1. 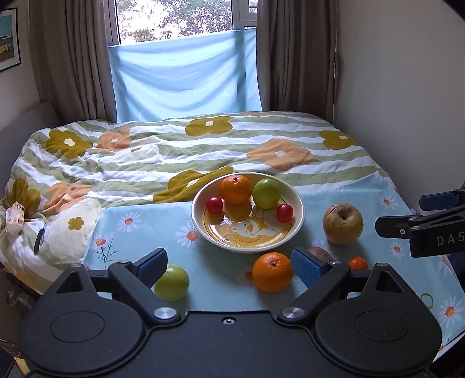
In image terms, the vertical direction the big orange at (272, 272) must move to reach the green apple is up.
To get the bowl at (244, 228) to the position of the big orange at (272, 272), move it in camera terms 3.0 centimetres right, 4.6 centimetres down and 10.4 centimetres back.
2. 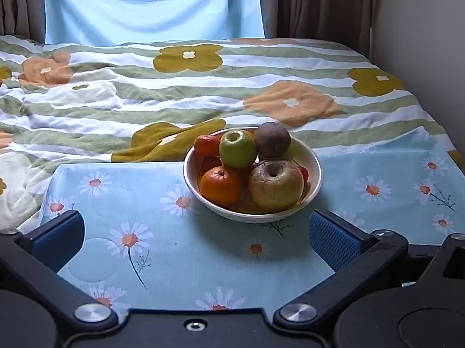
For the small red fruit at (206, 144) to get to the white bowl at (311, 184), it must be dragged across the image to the right.
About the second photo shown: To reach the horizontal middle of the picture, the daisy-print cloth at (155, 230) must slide right.
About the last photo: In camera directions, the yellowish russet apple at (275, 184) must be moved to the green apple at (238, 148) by 4.2 centimetres left, 4.2 centimetres up and 4.0 centimetres forward.
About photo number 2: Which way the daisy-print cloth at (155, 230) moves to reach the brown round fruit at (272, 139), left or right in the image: right.
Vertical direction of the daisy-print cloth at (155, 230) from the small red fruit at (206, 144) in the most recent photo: down
